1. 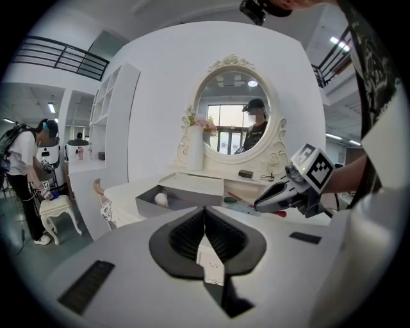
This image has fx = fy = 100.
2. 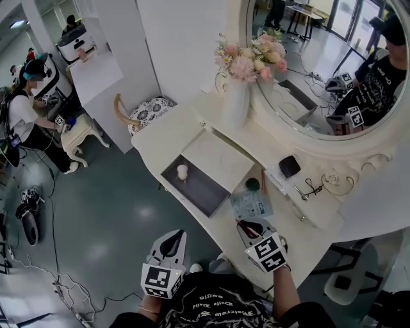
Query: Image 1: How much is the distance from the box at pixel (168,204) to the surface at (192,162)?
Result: 25.2 centimetres
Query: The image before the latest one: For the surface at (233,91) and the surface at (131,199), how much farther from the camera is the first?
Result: 20.7 centimetres
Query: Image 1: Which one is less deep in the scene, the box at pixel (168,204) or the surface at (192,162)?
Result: The box at pixel (168,204)
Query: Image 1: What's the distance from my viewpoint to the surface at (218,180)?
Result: 40.7 centimetres
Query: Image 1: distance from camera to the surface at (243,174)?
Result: 43.6 centimetres
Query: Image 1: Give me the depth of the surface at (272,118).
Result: 43.2 centimetres
